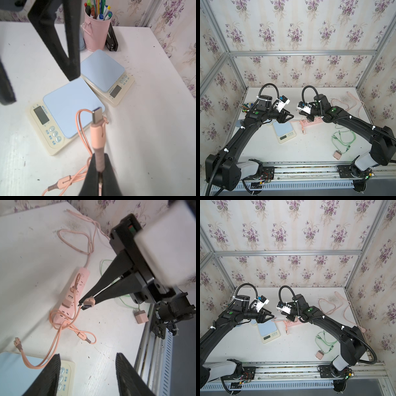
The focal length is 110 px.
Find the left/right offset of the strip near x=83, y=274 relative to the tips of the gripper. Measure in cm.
Left: 2.1 cm.
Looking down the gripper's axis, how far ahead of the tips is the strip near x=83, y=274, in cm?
34.1 cm.
